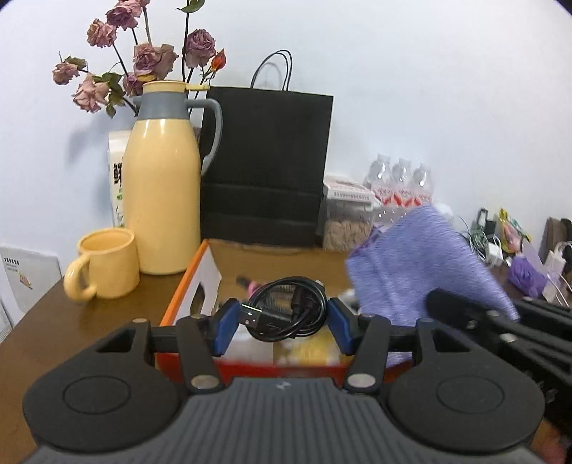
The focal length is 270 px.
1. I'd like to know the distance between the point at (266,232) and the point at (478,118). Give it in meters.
About 0.710m, straight-line.
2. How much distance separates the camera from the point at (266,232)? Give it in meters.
0.553m or so.
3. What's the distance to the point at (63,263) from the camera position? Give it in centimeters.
Close to 67.4cm.
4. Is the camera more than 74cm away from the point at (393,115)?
no
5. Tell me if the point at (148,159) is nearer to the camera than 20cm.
no
